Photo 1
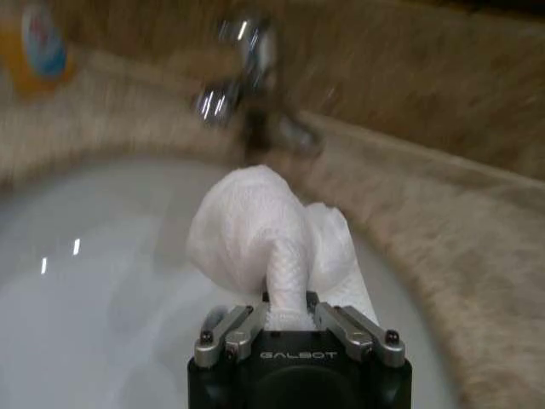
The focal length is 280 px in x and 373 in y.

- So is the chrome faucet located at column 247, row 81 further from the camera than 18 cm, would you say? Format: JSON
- {"estimate": true}
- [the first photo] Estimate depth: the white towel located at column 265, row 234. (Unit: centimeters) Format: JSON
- {"estimate_cm": 19.0}
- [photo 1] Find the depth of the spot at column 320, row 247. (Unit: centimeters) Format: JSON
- {"estimate_cm": 21.1}
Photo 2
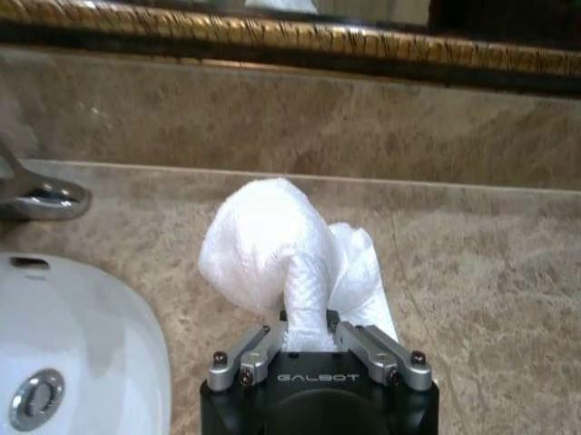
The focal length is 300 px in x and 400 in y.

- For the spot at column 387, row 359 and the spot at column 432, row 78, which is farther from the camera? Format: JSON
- {"estimate": "spot at column 432, row 78"}
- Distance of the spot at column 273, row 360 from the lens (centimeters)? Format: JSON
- {"estimate_cm": 14.4}
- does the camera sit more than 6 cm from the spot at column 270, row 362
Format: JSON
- {"estimate": true}
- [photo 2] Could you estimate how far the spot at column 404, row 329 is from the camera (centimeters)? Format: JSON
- {"estimate_cm": 30.5}
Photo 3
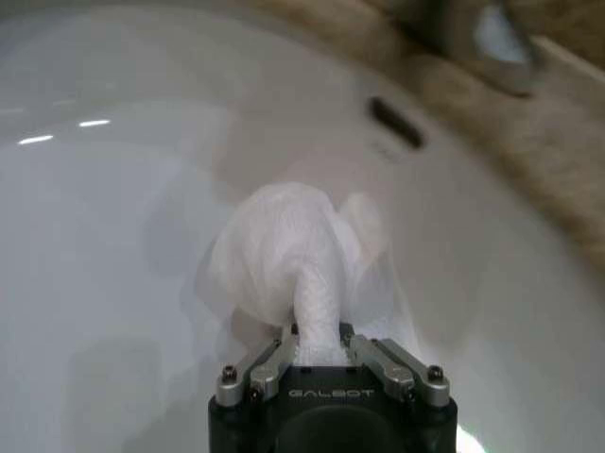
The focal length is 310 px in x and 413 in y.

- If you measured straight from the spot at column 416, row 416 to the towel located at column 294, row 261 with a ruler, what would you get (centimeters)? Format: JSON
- {"estimate_cm": 9.3}
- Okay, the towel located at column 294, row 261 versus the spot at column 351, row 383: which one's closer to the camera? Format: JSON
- {"estimate": "spot at column 351, row 383"}
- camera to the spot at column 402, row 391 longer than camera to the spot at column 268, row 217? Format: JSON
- {"estimate": false}
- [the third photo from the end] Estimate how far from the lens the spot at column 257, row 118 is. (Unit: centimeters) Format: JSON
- {"estimate_cm": 30.3}
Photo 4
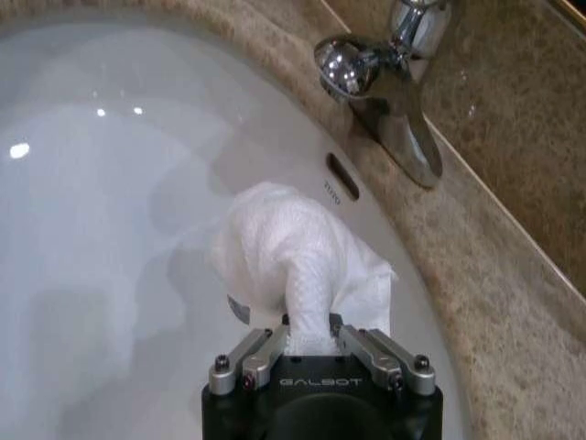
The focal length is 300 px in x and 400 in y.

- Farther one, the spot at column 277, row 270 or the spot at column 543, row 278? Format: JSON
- {"estimate": "spot at column 543, row 278"}
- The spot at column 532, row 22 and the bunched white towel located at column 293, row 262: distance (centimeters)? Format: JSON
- {"estimate_cm": 22.7}
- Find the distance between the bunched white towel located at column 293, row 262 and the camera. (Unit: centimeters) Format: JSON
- {"estimate_cm": 18.6}
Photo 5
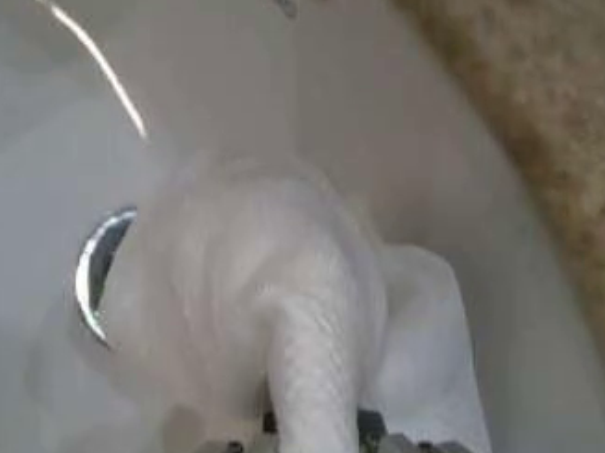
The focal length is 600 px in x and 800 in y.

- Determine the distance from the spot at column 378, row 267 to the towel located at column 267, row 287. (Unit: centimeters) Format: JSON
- {"estimate_cm": 4.3}
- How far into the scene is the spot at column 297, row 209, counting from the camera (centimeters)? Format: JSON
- {"estimate_cm": 19.2}
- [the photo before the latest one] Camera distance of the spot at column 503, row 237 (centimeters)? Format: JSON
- {"estimate_cm": 26.5}
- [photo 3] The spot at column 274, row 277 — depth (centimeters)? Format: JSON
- {"estimate_cm": 18.8}
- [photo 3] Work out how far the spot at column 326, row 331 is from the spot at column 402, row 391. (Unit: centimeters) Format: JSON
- {"estimate_cm": 4.9}
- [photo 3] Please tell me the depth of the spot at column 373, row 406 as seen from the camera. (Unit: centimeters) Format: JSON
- {"estimate_cm": 12.2}
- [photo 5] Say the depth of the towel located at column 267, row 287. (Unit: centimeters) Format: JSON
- {"estimate_cm": 18.3}
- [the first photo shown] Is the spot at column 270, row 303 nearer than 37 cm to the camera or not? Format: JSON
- {"estimate": true}
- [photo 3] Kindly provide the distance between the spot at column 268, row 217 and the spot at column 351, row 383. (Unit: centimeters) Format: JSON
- {"estimate_cm": 9.8}
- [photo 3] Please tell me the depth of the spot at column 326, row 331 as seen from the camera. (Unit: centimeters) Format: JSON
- {"estimate_cm": 16.3}
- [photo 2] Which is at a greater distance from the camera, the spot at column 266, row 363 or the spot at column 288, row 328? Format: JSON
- {"estimate": "spot at column 288, row 328"}
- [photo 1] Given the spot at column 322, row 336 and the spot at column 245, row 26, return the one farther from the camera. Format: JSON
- {"estimate": "spot at column 245, row 26"}
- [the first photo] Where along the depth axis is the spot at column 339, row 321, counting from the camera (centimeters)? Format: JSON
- {"estimate_cm": 14.5}
